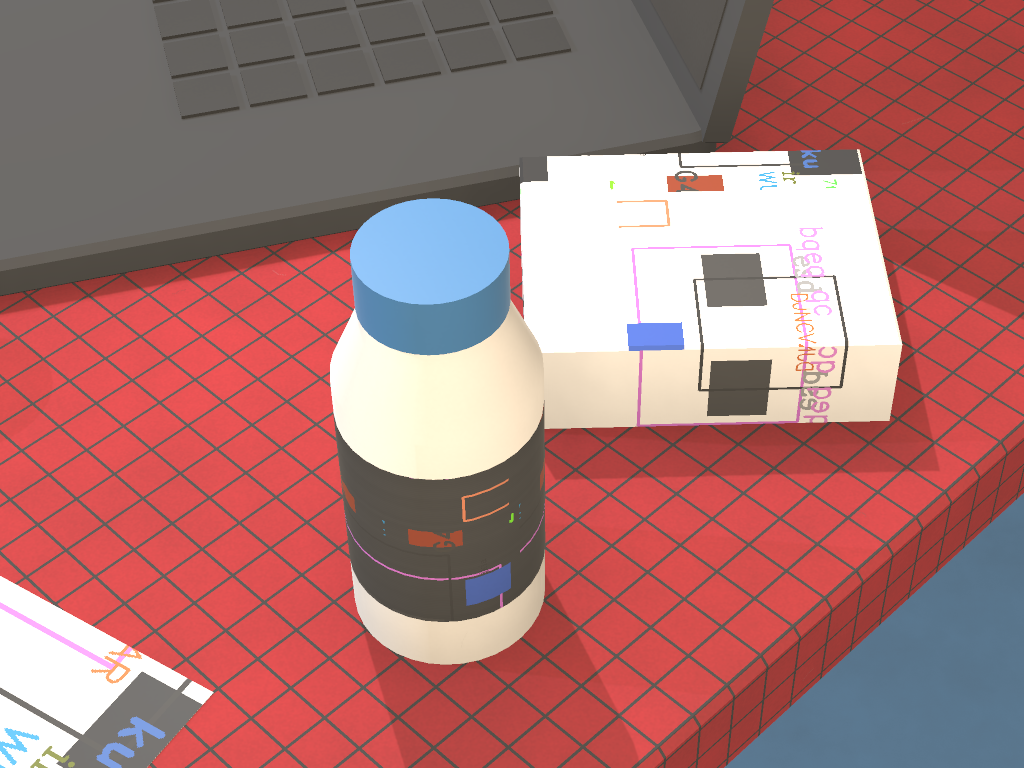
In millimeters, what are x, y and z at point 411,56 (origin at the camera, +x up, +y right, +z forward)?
(92, -28, 568)

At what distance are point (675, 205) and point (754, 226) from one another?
0.068 ft

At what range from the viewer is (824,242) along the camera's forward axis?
489mm

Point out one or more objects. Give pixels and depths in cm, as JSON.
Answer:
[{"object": "bottle", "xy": [440, 436], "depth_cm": 38.5}]

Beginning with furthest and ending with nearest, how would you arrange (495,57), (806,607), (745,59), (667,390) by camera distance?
(495,57) → (745,59) → (667,390) → (806,607)

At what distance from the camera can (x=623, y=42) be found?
57.3 cm

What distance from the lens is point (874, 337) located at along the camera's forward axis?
0.465 m

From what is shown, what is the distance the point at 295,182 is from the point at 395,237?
0.157 meters

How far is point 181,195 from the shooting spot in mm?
529

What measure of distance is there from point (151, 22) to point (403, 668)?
0.237m

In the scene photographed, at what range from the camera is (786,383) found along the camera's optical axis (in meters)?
0.473

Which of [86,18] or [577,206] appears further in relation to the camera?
[86,18]

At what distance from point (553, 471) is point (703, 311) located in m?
0.052

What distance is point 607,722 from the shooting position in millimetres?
424

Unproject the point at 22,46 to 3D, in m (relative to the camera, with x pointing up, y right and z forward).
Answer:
(0.097, -0.140, 0.576)

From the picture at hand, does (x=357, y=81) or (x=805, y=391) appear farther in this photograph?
(x=357, y=81)

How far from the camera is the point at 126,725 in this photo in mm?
425

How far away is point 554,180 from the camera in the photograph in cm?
50.7
